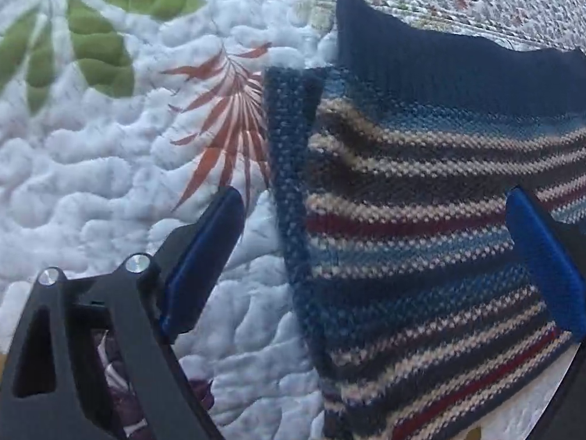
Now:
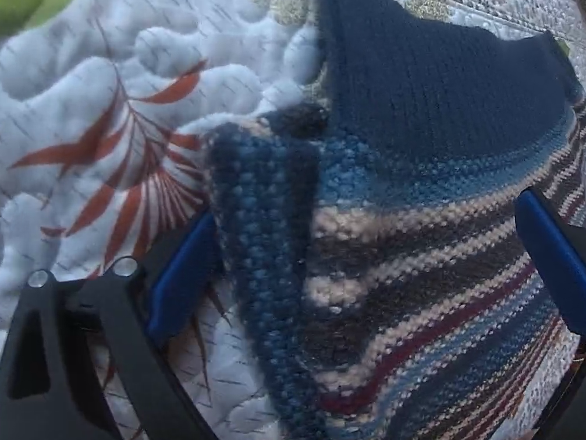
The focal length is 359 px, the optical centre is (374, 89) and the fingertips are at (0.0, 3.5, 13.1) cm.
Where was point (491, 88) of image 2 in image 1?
[480, 73]
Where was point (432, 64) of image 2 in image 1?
[419, 51]
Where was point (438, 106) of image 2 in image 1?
[421, 72]
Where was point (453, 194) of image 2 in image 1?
[430, 125]
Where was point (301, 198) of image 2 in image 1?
[312, 102]
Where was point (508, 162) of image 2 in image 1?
[494, 120]
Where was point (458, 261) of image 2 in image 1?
[439, 176]
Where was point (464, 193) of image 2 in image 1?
[440, 126]
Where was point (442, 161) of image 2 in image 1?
[422, 104]
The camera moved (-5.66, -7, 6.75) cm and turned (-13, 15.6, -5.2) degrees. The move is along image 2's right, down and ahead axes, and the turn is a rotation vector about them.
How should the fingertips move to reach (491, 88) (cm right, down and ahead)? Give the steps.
Match in image 1: (480, 73)
Lens distortion: small
Corrected for the turn = (480, 73) rotated by (13, -15.6, 5.2) degrees = (386, -3)
Disparity in x = 386 − 491 = -105 px
Pixels from centre = 386 − 374 = 12 px
Depth = (focal length × move right − pixels from centre × move ahead) ÷ disparity = (359 × (-5.66) − 12 × 6.75) ÷ (-105) = (-2031.94 − 81) ÷ (-105) = -2112.94 ÷ (-105) = 20.1 cm
Right of the camera ≈ 6.8 cm
Down from the camera ≈ -0.1 cm
Offset = (right, down, depth) − fingertips = (6.8, -0.1, 20.1) − (0.0, 3.5, 13.1) = (6.8, -3.6, 7.0) cm
Between the fingers? no
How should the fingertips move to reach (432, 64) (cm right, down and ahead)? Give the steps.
Match in image 1: (419, 51)
Lens distortion: small
Corrected for the turn = (419, 51) rotated by (13, -15.6, 5.2) degrees = (327, -35)
Disparity in x = 327 − 432 = -105 px
Pixels from centre = 327 − 374 = -47 px
Depth = (focal length × move right − pixels from centre × move ahead) ÷ disparity = (359 × (-5.66) − (-47) × 6.75) ÷ (-105) = (-2031.94 − (-317.25)) ÷ (-105) = -1714.69 ÷ (-105) = 16.3 cm
Right of the camera = (x − centre x) × depth ÷ focal length = (432 − 374) × 16.3 ÷ 359 = 2.6 cm
Down from the camera = (y − centre y) × depth ÷ focal length = (64 − 89) × 16.3 ÷ 359 = -1.1 cm
Offset = (right, down, depth) − fingertips = (2.6, -1.1, 16.3) − (0.0, 3.5, 13.1) = (2.6, -4.6, 3.2) cm
Between the fingers? no
